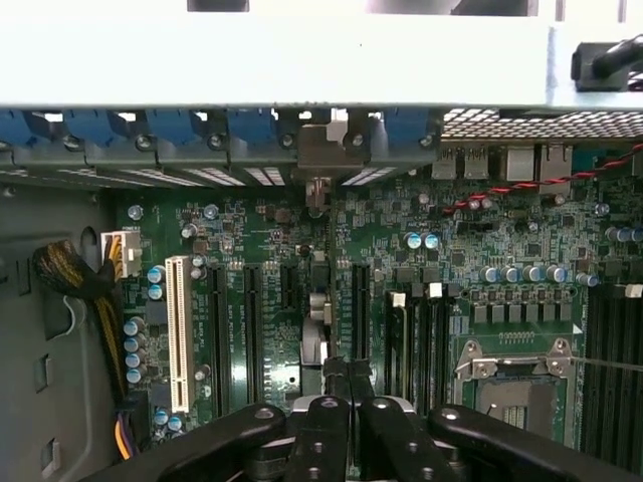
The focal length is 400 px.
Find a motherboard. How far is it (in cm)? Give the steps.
Location: (465, 303)
Opposite edges: (124, 303), (588, 309)
Span in the image = √((588 − 124)² + (309 − 303)²) = 464 px
Actual span ≈ 27.4 cm
Depth = focal length × actual span ÷ span in the image = 400 × 27.4 ÷ 464 = 23.6 cm
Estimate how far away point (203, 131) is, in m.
0.110
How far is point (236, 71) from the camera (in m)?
0.072
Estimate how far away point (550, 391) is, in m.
0.239
